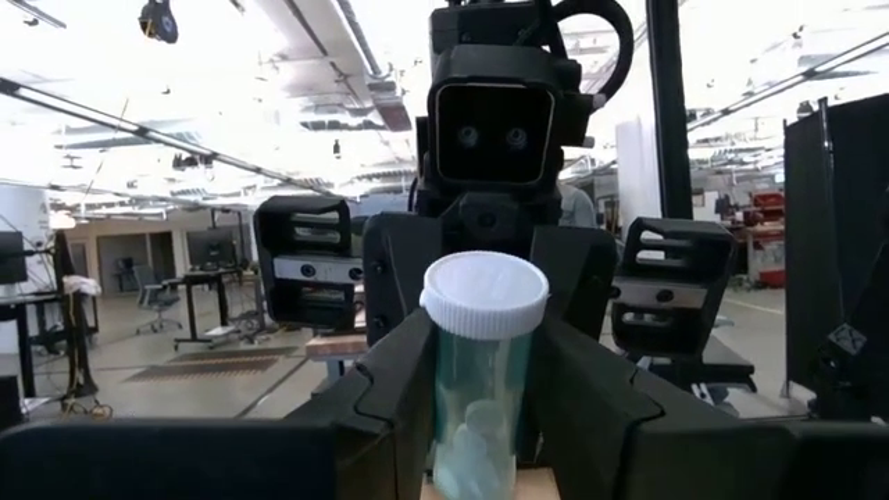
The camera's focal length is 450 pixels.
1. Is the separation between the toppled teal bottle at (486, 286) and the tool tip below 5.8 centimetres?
Yep.
